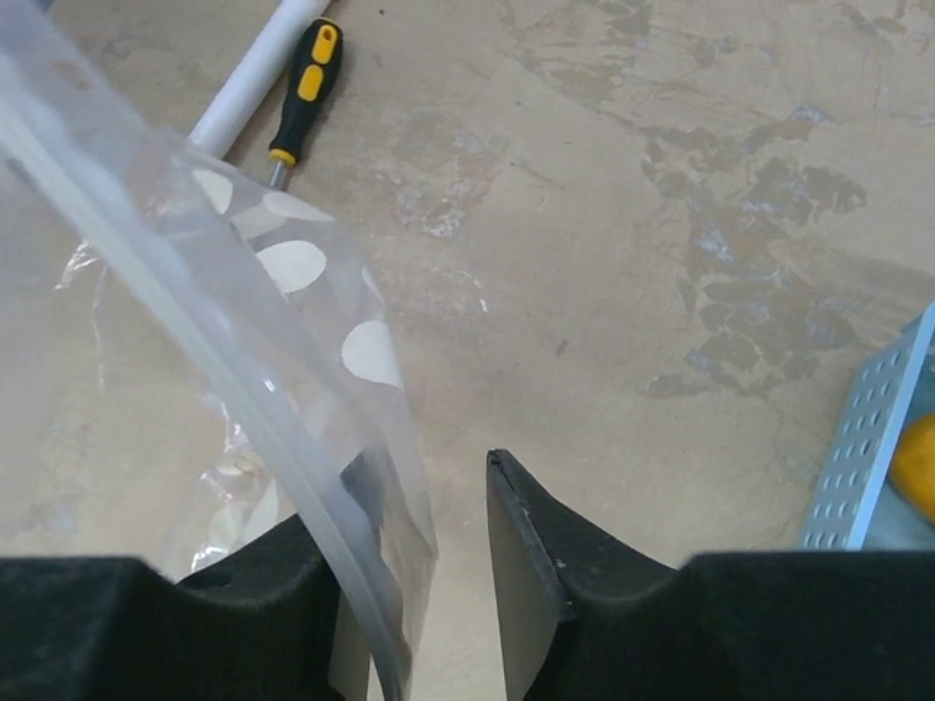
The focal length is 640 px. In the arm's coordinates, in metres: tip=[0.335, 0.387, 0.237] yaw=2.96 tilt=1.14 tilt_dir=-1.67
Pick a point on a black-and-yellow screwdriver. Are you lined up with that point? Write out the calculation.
Black-and-yellow screwdriver: pixel (301, 88)
Spot straight below the gripper: (506, 526)
Error right in the picture: about -0.118 m
Error up in the picture: about 0.273 m
Picture right, in the arm's axes = (cos(yaw), sin(yaw)) = (cos(2.96), sin(2.96)) = (-0.984, 0.181)
Picture up, in the arm's axes = (-sin(yaw), cos(yaw)) = (-0.181, -0.984)
Move = error right * picture right + error up * picture up = -0.118 * (-0.984, 0.181) + 0.273 * (-0.181, -0.984) = (0.067, -0.290) m
New position = tip + move = (0.335, 0.387) + (0.067, -0.290) = (0.402, 0.097) m
Length of the move = sqrt(0.067^2 + (-0.290)^2) = 0.298 m
Lined up (within 0.02 m)? 0.298 >= 0.02, so no
